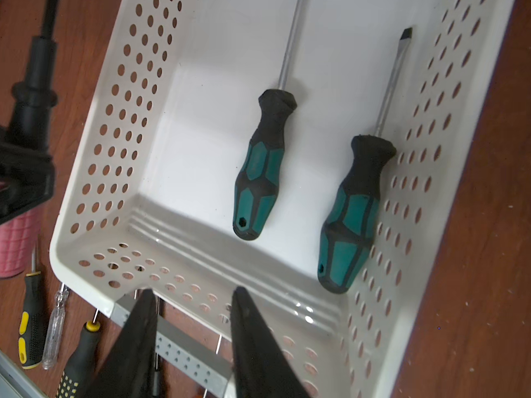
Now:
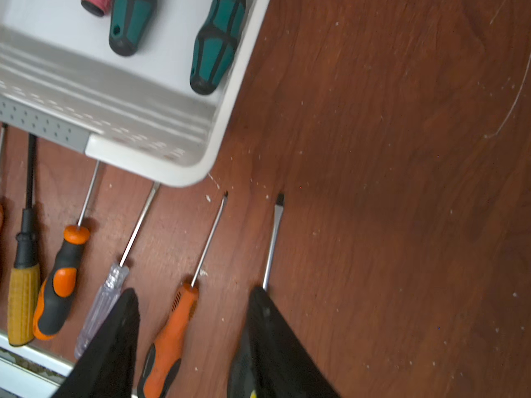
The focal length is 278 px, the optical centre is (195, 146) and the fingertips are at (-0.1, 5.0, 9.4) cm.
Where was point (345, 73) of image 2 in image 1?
out of view
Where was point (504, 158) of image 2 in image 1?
out of view
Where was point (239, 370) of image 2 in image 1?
out of view
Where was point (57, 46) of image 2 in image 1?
[182, 213]
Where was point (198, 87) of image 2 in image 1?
[328, 287]
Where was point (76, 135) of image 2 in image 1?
[214, 377]
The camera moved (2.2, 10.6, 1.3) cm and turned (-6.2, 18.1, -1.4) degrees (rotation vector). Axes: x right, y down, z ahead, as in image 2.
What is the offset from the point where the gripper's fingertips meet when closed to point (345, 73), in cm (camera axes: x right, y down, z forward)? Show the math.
In image 1: out of view, so can't triangulate
Depth ≈ 21.6 cm
Right of the camera ≈ 11.7 cm
Down from the camera ≈ -5.3 cm
From the fingertips = (right, down, depth) − fingertips = (11.7, -5.3, 21.6) − (-0.1, 5.0, 9.4) = (11.8, -10.3, 12.2) cm
Would closing now pinch that exact spot? no
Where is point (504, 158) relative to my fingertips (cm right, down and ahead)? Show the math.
In image 1: out of view, so can't triangulate
Depth ≈ 21.0 cm
Right of the camera = (x − centre x) × depth ÷ focal length = (504 − 195) × 21.0 ÷ 278 = 23.3 cm
Down from the camera = (y − centre y) × depth ÷ focal length = (158 − 146) × 21.0 ÷ 278 = 0.9 cm
From the fingertips = (right, down, depth) − fingertips = (23.3, 0.9, 21.0) − (-0.1, 5.0, 9.4) = (23.4, -4.1, 11.6) cm
Would closing now pinch that exact spot? no
